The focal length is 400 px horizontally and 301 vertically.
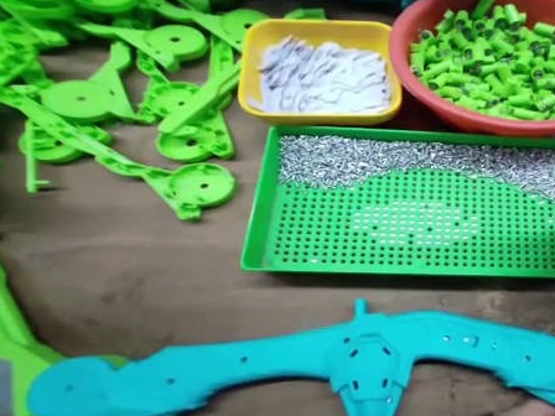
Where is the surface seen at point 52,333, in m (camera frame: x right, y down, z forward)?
(-0.143, 0.118, 0.360)

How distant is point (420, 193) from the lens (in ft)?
0.99

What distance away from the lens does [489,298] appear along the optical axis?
26.7 centimetres

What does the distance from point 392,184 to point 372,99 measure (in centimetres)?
9.7

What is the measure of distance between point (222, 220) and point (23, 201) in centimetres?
15.1

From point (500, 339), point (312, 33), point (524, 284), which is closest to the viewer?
point (500, 339)

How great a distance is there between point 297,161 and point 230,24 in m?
0.19

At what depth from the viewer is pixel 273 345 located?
10.98 inches

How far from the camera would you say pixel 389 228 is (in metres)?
0.30

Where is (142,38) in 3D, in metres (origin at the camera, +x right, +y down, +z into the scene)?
(-0.100, -0.185, 0.414)

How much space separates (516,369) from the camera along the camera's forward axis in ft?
0.72

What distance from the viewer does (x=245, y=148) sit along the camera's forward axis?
370 mm

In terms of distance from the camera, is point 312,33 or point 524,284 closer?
point 524,284

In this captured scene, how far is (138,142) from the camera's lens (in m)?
0.40

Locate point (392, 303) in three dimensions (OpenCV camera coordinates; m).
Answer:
(0.081, 0.095, 0.291)

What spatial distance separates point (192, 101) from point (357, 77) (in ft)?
0.45

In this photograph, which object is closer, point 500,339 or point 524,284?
point 500,339

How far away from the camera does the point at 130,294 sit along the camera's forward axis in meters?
0.35

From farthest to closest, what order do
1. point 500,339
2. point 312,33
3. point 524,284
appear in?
point 312,33
point 524,284
point 500,339

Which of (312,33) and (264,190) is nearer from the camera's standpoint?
(264,190)

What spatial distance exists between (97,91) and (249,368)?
1.021ft

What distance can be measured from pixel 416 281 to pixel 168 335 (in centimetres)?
18.0

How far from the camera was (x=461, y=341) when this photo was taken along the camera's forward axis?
0.24 metres
